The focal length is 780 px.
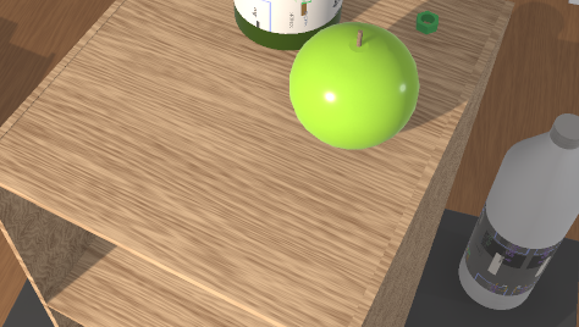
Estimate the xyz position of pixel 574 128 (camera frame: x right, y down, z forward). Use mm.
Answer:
(262, -33, 733)

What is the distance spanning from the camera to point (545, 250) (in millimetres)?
846

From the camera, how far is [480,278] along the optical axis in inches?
36.67

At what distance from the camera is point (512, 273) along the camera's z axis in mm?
890

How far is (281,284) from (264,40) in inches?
6.27

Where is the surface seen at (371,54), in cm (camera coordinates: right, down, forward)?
(4.1, -5.5, 39.2)

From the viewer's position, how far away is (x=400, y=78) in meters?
0.394

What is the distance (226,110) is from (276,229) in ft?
0.274

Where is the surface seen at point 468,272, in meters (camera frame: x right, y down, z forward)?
(0.212, 0.129, 0.953)

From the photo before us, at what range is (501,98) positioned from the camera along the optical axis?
2.255 m

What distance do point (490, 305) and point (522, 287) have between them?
0.059 m

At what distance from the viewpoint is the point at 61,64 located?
46.7cm

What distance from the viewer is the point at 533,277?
904mm

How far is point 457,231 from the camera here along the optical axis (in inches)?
40.42

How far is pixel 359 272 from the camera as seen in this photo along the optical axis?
0.395 m
